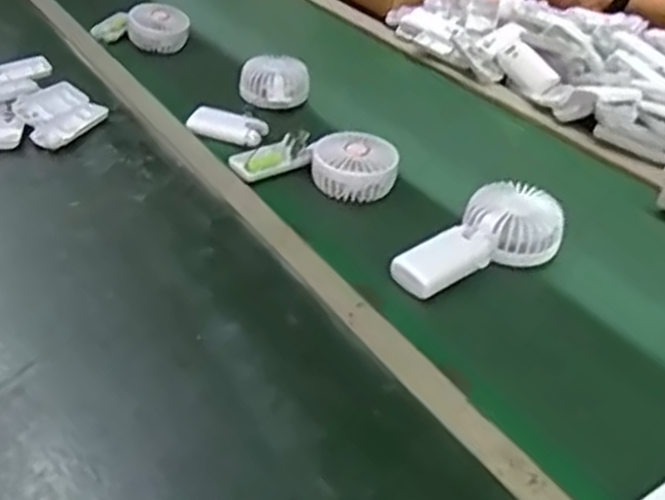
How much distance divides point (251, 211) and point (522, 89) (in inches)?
18.42

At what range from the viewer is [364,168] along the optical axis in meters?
0.77

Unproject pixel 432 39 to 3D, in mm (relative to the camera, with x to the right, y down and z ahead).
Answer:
(144, -310, 1109)

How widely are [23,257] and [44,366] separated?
0.14m

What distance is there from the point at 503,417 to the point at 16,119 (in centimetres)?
59.3

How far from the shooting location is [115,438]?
521mm

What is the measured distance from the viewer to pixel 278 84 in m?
0.92

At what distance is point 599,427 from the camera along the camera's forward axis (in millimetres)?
681

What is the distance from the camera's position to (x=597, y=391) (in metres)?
0.69

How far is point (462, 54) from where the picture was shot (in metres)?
1.08

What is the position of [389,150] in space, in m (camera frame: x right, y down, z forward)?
(0.058, -0.106, 0.798)

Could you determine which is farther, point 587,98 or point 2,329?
point 587,98

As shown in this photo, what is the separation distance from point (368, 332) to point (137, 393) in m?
0.20

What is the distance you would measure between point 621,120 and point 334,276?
0.43 m

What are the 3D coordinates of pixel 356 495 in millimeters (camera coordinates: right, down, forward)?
(13, 156, 508)

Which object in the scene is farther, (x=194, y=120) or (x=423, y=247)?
(x=194, y=120)

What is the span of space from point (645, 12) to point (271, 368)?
1.04m

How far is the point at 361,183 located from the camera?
0.77m

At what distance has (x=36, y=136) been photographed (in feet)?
2.63

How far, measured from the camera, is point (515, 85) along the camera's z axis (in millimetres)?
1023

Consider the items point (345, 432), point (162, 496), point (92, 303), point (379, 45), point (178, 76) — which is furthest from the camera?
point (379, 45)

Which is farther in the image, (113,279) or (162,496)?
(113,279)

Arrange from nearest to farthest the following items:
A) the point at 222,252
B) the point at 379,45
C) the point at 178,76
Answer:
the point at 222,252 → the point at 178,76 → the point at 379,45
